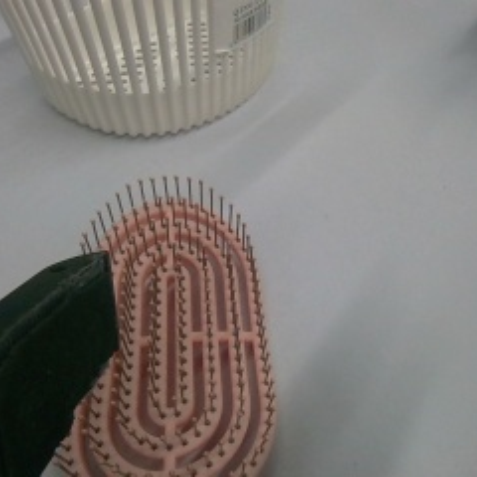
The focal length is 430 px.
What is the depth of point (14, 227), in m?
0.196
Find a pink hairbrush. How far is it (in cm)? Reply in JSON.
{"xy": [175, 414], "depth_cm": 14.4}
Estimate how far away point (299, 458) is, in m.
0.155
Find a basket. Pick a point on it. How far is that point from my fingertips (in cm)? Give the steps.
Where the fingertips would meet: at (325, 267), depth ≈ 11.4 cm
Basket: at (146, 66), depth ≈ 19.6 cm
Ahead = object depth - fingertip depth = 19.6 - 11.4 = 8.2 cm
Right of the fingertips ≈ -7.4 cm
Down from the fingertips ≈ -8.6 cm
Straight-line distance = √(ahead² + right² + down²) = √(8.2² + (-7.4)² + (-8.6)²) = 14.0 cm
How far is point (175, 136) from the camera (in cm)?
24.0
